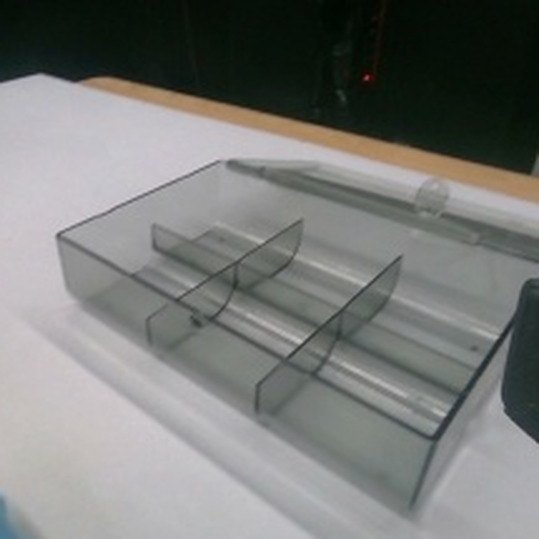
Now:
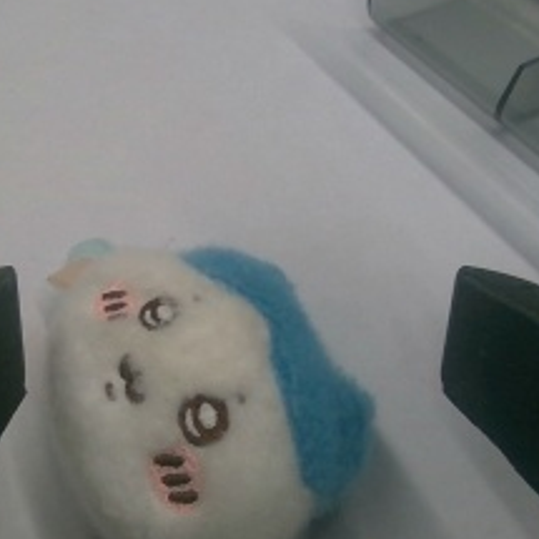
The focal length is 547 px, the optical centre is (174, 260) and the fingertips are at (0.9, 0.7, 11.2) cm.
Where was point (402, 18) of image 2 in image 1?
[95, 295]
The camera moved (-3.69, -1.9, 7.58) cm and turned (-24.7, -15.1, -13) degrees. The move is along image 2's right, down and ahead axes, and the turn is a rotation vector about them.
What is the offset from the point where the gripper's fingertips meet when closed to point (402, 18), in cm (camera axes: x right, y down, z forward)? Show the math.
In image 1: (95, 295)
Lens distortion: small
With the camera's turn undone = (95, 295) rotated by (24.7, 15.1, 13) degrees = (263, 47)
Parallax in x = 263 − 402 = -139 px
Pixels from centre = 263 − 174 = 89 px
Depth = (focal length × move right − pixels from centre × move ahead) / parallax = (547 × (-3.69) − 89 × 7.58) / (-139) = (-2018.43 − 674.62) / (-139) = -2693.05 / (-139) = 19.4 cm
Right of the camera = (x − centre x) × depth / focal length = (402 − 174) × 19.4 / 547 = 8.1 cm
Down from the camera = (y − centre y) × depth / focal length = (18 − 260) × 19.4 / 547 = -8.6 cm
From the fingertips = (right, down, depth) − fingertips = (8.1, -8.6, 19.4) − (0.9, 0.7, 11.2) = (7.2, -9.3, 8.2) cm
Between the fingers? no
